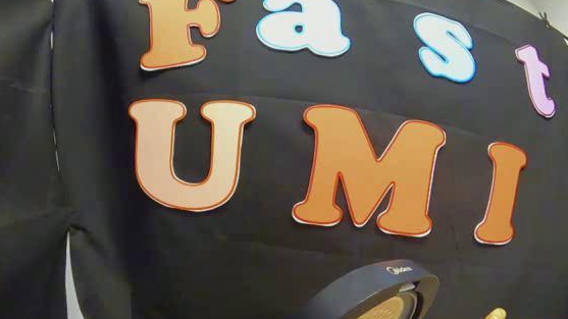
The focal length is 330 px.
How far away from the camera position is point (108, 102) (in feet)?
2.77

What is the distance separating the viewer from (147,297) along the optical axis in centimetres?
87.8

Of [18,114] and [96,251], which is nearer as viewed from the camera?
[18,114]

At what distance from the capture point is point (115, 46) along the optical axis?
0.82 m

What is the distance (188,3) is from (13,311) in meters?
1.05

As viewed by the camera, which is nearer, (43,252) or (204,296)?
(43,252)

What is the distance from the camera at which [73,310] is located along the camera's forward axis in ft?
2.51

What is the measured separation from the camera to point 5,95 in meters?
0.58

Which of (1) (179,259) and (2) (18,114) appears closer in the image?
(2) (18,114)

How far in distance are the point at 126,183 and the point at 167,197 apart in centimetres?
14.8

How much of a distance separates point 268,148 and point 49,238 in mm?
657

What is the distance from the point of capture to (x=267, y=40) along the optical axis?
80.7 centimetres

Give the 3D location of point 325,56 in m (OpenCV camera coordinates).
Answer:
(0.123, -0.299, 0.807)

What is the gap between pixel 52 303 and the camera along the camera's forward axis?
0.66 metres

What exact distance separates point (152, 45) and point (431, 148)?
0.80 meters

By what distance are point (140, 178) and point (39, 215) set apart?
0.31 m

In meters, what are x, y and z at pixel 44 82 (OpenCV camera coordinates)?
(-0.662, -0.297, 0.744)

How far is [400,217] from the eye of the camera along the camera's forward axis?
78.8 centimetres

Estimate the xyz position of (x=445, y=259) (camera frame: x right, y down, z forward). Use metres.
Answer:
(0.467, 0.273, 0.792)

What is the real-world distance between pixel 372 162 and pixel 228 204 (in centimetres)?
37.9

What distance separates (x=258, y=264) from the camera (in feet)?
2.63
